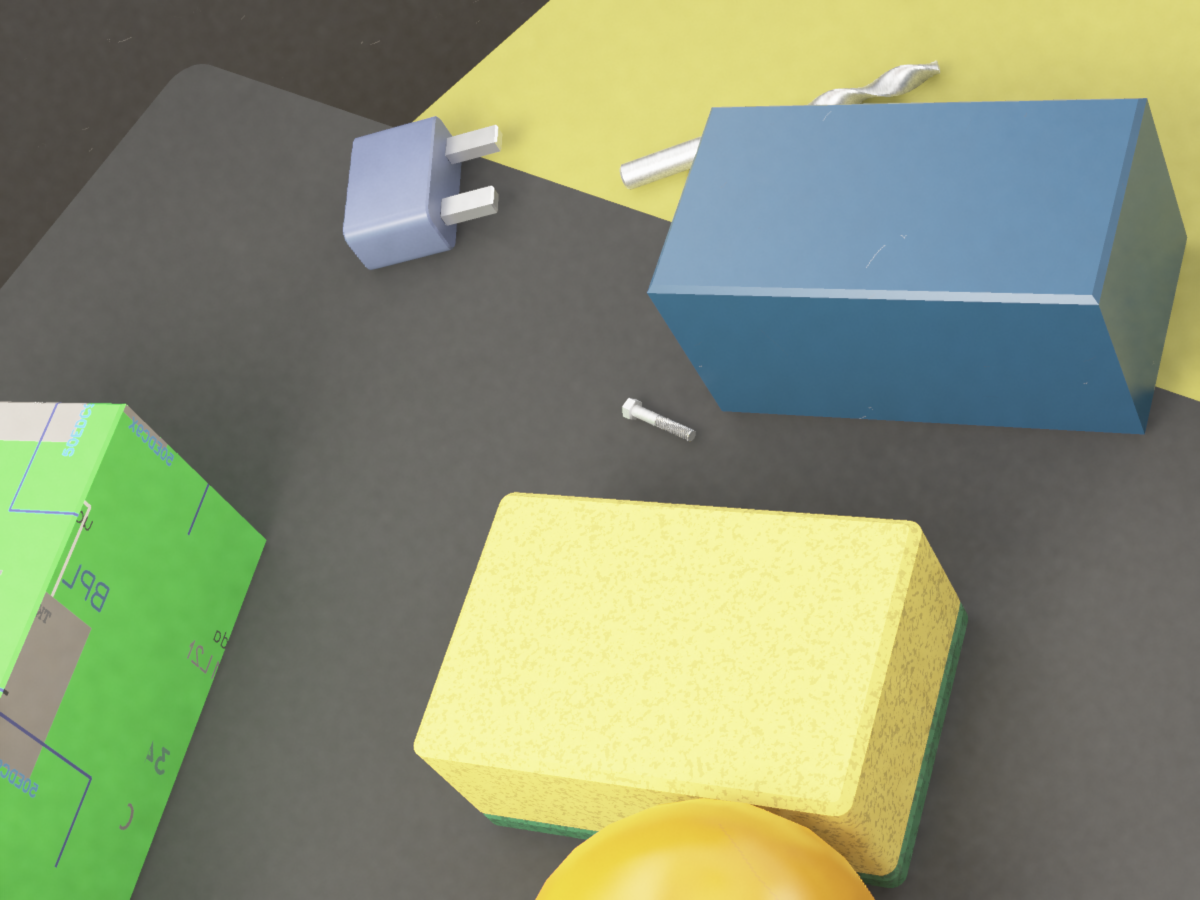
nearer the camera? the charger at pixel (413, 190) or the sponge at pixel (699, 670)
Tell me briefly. The sponge.
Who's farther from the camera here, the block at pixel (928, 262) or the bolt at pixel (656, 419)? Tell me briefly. The bolt, by depth.
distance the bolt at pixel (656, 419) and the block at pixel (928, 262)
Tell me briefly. Somewhere around 3.7 inches.
